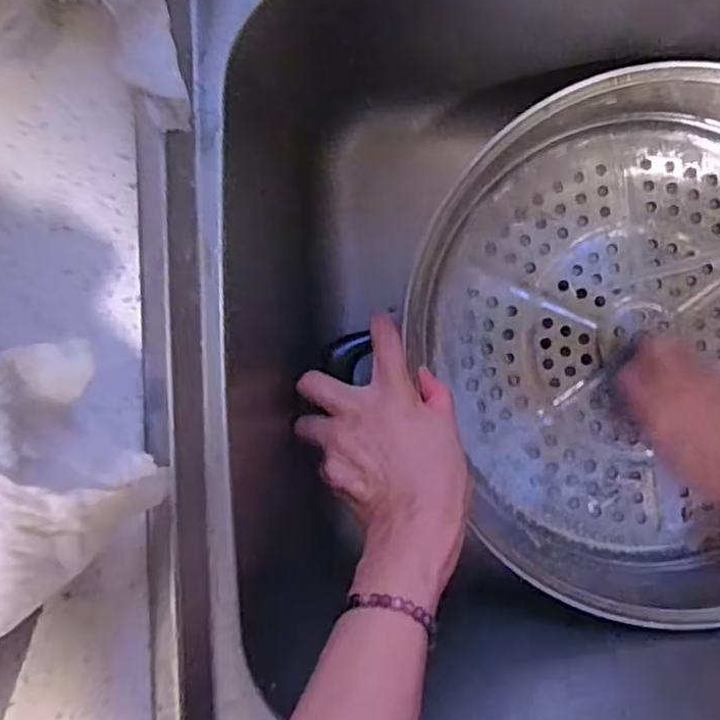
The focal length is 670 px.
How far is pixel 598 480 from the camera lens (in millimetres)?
507

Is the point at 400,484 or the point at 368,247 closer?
the point at 400,484

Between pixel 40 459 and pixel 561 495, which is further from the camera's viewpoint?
pixel 561 495

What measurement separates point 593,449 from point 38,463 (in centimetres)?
39.7

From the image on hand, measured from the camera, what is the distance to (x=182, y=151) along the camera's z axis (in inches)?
12.17

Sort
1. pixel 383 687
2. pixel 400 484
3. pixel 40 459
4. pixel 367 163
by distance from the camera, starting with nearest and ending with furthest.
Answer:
pixel 40 459, pixel 383 687, pixel 400 484, pixel 367 163

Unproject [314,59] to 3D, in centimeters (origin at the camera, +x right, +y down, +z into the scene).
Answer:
(-2.9, -20.2, 44.7)

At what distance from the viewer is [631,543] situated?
50.2 centimetres

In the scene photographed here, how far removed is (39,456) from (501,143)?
311mm

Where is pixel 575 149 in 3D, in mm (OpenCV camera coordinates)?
(167, -163, 491)

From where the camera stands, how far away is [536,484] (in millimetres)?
509

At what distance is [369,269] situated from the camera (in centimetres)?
50.0

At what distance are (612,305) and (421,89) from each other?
0.219 m

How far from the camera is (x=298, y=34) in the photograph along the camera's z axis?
17.19 inches

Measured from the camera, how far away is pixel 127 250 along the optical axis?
0.320 meters

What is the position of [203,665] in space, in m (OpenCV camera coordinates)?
(-0.069, 0.139, 0.328)

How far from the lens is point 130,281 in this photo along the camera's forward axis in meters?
0.321

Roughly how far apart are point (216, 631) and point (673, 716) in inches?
12.75

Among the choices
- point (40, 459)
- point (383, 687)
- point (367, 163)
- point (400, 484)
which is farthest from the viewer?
point (367, 163)

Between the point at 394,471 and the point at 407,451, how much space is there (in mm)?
14

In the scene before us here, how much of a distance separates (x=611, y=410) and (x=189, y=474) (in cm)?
32.9

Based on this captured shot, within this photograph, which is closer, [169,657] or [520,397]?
[169,657]

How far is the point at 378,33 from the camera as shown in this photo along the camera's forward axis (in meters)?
0.458
